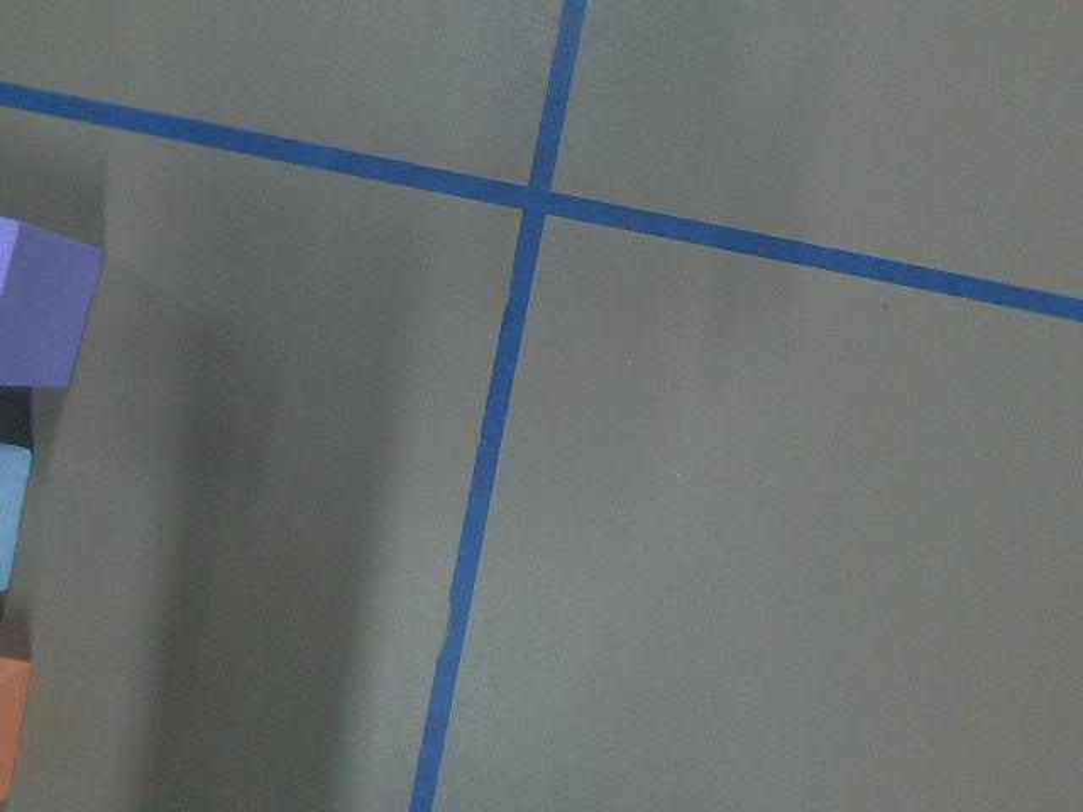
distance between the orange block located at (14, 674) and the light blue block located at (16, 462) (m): 0.09
